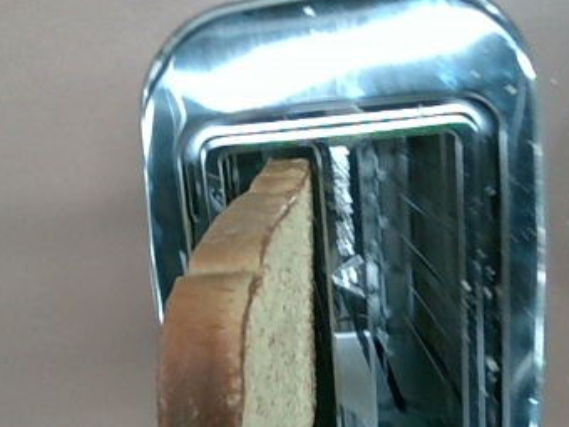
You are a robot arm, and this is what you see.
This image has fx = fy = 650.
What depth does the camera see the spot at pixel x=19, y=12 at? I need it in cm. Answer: 40.5
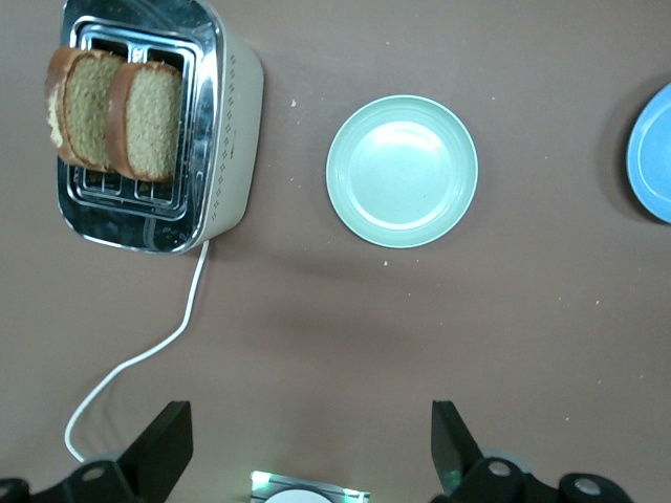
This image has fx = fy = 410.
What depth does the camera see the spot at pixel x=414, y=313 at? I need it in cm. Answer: 60.2
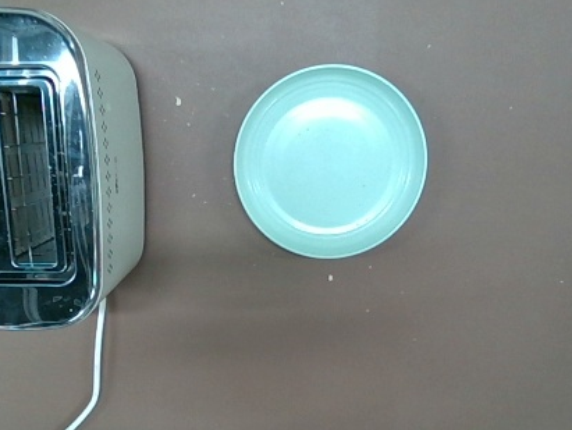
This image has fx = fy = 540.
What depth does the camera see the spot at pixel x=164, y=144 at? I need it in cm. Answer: 58.1
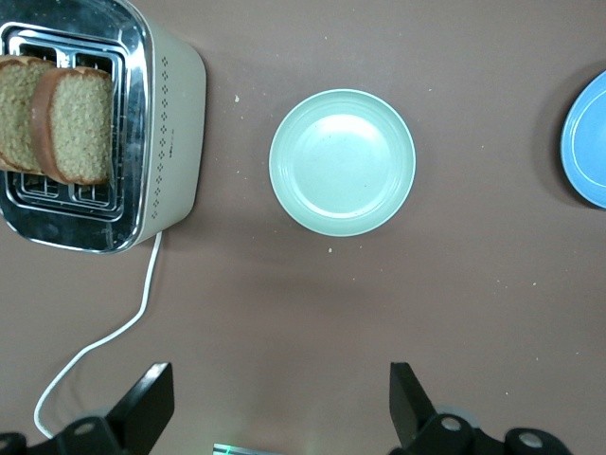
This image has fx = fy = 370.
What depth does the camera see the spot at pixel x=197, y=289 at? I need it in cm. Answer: 58.0
